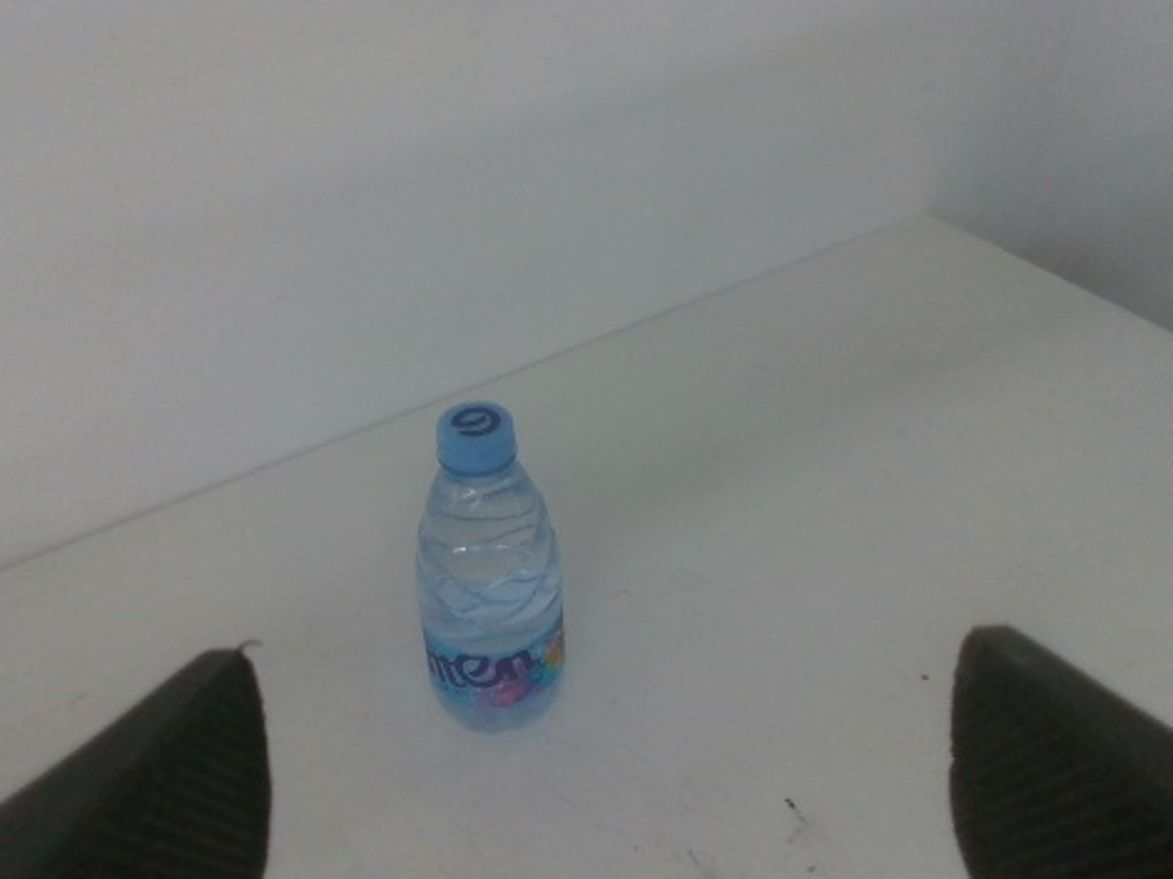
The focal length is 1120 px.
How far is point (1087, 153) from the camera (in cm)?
94.7
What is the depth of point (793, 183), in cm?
81.4
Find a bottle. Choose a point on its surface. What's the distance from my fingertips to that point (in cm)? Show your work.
Where the fingertips would meet: at (620, 707), depth ~ 11.9 cm
Bottle: at (486, 539), depth ~ 45.8 cm
Forward = object depth - fingertip depth = 45.8 - 11.9 = 33.9 cm
Right of the fingertips ~ -4.4 cm
Down from the fingertips ~ 1.3 cm
Straight-line distance = sqrt(forward**2 + right**2 + down**2) = sqrt(33.9**2 + (-4.4)**2 + 1.3**2) = 34.2 cm
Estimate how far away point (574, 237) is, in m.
0.73
